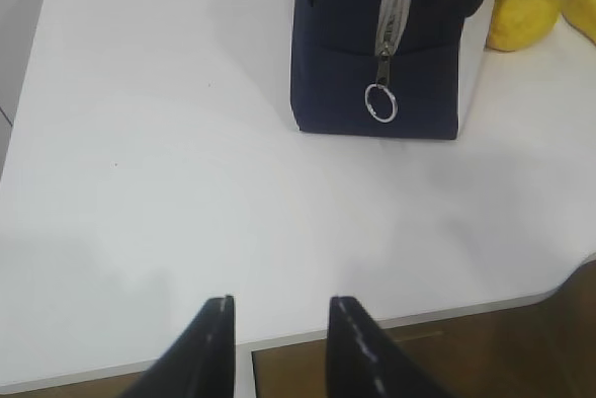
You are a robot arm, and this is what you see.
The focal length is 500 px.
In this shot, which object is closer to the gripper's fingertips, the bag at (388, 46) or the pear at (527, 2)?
bag
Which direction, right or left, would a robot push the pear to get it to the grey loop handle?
left
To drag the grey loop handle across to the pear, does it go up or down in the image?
up
